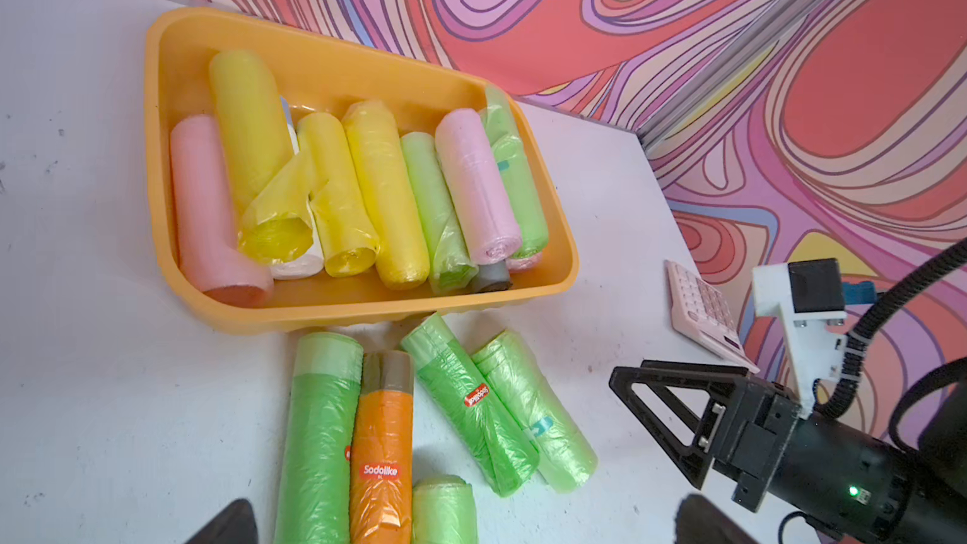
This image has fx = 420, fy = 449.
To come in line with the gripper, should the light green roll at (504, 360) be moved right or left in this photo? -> Left.
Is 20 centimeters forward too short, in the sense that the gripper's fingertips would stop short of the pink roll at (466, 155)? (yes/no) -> Yes.
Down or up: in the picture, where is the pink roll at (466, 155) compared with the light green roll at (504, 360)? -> Up.
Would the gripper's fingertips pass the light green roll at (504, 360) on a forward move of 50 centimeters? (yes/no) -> Yes.
